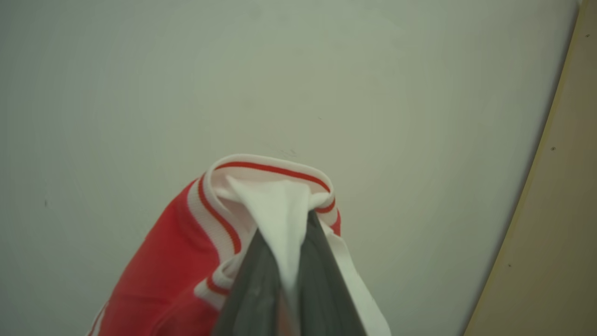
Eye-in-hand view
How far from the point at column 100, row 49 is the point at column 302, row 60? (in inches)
My estimate is 14.3 inches.
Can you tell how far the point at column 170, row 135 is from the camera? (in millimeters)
Close to 372 millimeters.
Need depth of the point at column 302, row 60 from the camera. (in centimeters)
Approximately 37.6 centimeters.
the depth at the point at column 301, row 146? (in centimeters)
That's 40.7 centimeters.
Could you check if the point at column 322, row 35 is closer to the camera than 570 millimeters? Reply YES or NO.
YES.
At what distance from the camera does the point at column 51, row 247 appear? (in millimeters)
424 millimeters, roughly.
